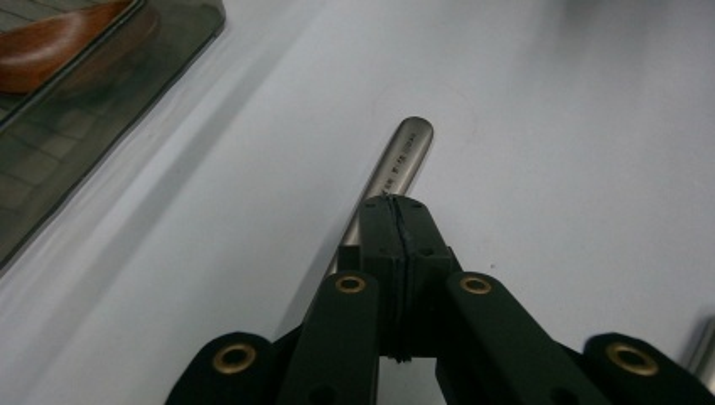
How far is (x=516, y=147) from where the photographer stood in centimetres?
13.3

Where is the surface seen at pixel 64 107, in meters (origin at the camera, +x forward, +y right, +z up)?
(0.107, -0.086, 0.028)

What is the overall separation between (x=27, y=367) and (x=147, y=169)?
0.065m

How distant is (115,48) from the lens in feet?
0.379

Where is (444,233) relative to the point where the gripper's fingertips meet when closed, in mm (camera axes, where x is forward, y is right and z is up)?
(3, 18, -2)

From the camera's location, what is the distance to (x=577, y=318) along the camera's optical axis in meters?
0.105

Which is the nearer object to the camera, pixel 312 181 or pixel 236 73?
pixel 312 181

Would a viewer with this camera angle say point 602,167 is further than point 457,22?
No

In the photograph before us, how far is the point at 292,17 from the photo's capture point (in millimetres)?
168

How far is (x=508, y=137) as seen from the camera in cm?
13.5

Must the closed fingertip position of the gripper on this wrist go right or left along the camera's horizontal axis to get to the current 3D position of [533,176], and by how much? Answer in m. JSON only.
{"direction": "right", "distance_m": 0.052}

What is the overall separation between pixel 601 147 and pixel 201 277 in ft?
0.475

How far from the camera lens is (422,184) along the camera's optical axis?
12.6cm

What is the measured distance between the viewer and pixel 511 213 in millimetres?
120

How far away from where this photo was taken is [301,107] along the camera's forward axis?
0.142m

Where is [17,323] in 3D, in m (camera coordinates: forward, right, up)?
(0.104, -0.097, -0.034)

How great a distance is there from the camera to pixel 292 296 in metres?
0.108

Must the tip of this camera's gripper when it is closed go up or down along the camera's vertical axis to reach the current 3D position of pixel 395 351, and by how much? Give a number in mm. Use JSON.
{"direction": "down", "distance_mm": 22}

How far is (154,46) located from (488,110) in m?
0.125

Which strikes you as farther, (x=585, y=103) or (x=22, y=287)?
(x=585, y=103)

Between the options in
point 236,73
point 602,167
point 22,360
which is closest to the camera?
point 22,360

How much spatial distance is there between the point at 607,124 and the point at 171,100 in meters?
0.169

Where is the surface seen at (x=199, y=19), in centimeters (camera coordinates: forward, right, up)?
(14.5, -6.3, 7.3)

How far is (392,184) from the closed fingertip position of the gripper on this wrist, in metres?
0.017

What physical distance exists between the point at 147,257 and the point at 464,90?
129mm

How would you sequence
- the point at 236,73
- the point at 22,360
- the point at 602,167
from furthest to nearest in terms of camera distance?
the point at 236,73 → the point at 602,167 → the point at 22,360

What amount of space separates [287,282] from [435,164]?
0.065 m
